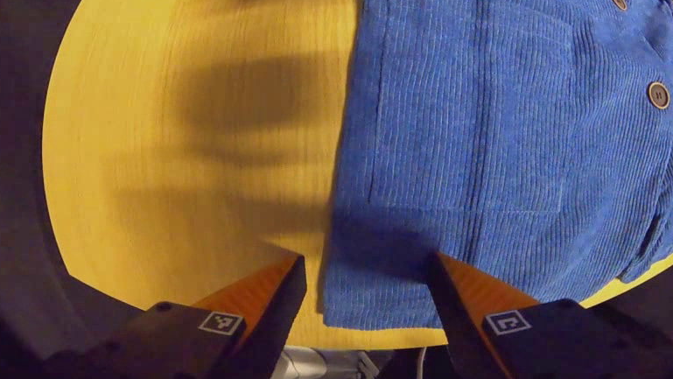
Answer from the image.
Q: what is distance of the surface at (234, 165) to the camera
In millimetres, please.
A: About 147 millimetres
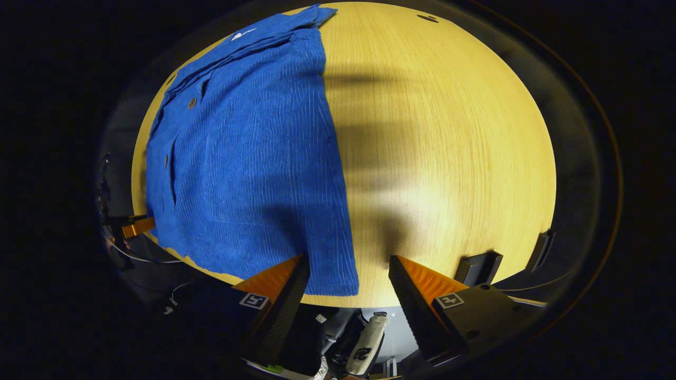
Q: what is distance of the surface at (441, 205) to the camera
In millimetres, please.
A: About 131 millimetres
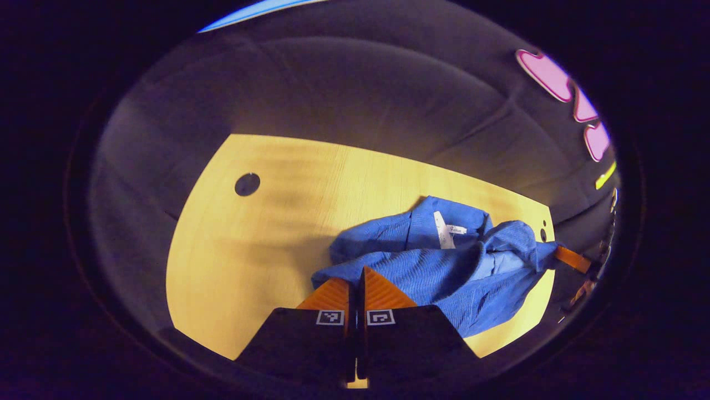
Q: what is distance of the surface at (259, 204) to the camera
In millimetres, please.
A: About 321 millimetres
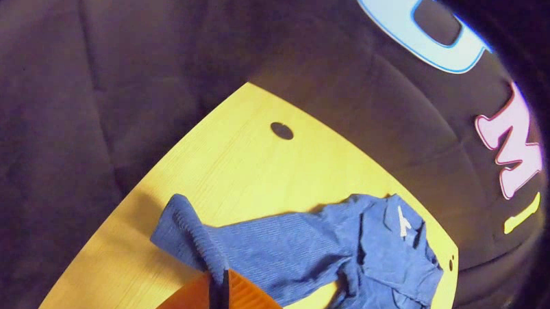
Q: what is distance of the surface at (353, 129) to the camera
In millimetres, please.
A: About 491 millimetres
